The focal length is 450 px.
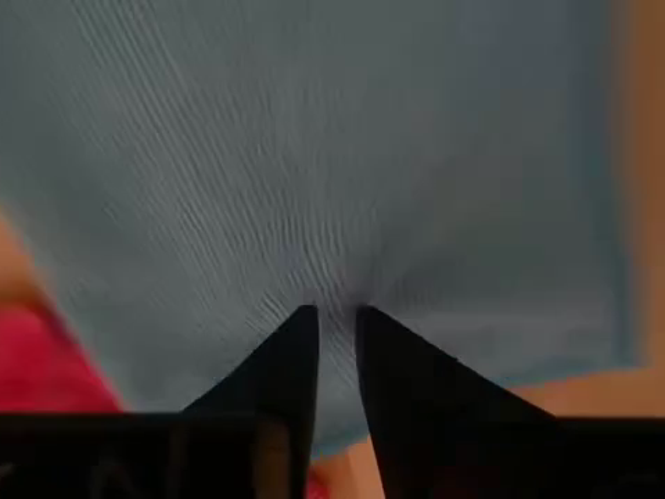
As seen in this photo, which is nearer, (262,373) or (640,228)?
(262,373)

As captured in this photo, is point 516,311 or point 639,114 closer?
point 639,114

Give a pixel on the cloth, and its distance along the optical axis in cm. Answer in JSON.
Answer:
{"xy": [333, 312], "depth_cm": 12.3}

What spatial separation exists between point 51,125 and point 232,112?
0.147ft

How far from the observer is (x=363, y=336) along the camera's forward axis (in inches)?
3.84

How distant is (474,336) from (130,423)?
0.103 meters

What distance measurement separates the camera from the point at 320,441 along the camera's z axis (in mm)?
146

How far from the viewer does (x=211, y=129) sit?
0.330 ft

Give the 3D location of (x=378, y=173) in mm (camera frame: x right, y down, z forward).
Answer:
(10, -17, 102)

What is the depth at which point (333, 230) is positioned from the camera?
0.110m

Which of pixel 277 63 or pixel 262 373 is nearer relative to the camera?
pixel 262 373

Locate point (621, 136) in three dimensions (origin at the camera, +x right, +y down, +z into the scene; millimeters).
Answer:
(58, -23, 94)

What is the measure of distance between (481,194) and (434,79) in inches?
1.09

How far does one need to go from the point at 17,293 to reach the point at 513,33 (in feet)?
0.475

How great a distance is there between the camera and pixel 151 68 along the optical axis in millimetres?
95

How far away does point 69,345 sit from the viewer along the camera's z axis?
13.9 cm

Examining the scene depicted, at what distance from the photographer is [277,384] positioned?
66 mm

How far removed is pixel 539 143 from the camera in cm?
9.6
